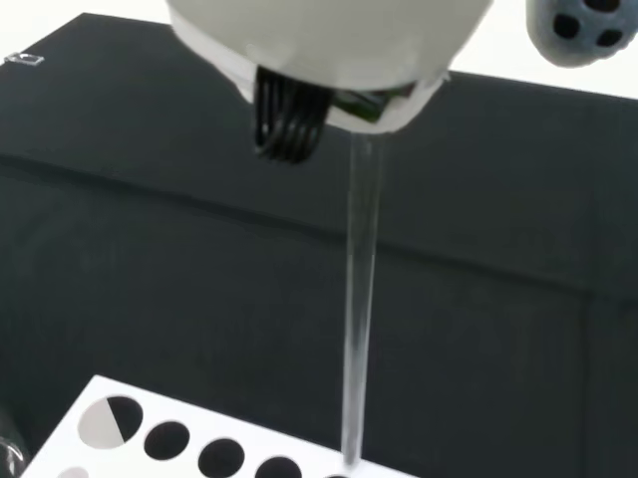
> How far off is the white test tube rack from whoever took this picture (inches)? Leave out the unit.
12.1
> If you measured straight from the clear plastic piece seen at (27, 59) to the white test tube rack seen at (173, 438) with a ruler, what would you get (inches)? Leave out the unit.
25.0
